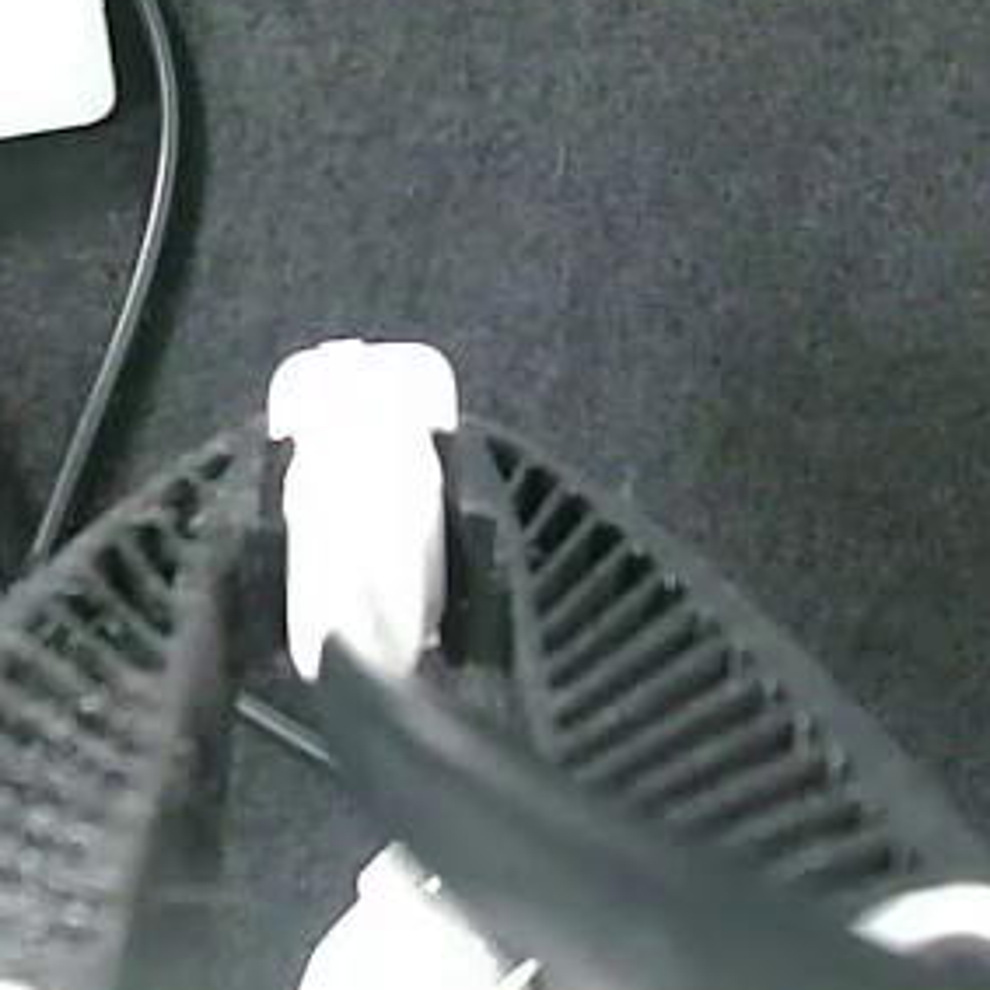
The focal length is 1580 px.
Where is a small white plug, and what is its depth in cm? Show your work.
Location: (365, 411)
Edges: (284, 513), (441, 501)
Span in pixels = √((441 - 284)² + (513 - 501)²) = 157 px
Real span ≈ 1.3 cm
Depth = focal length · real span / span in pixels = 1580 · 1.3 / 157 = 13.1 cm
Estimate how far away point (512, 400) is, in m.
0.188
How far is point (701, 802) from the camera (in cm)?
9.4
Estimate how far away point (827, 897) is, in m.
0.086
